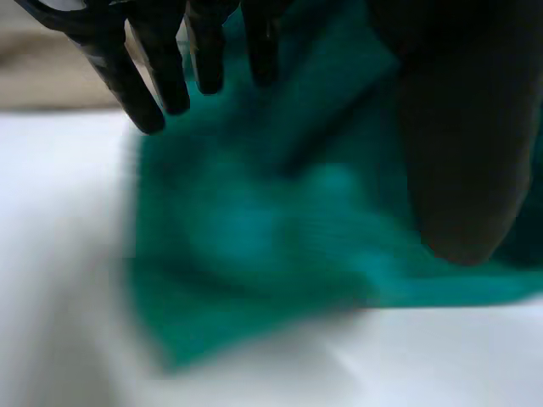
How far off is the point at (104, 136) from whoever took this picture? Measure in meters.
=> It's about 0.307 m away.
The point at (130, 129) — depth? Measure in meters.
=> That's 0.323 m.
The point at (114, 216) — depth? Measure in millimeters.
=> The depth is 229 mm.
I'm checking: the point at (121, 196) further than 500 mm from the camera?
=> no
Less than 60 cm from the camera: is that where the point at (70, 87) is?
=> yes
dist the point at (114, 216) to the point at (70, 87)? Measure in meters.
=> My estimate is 0.214 m.
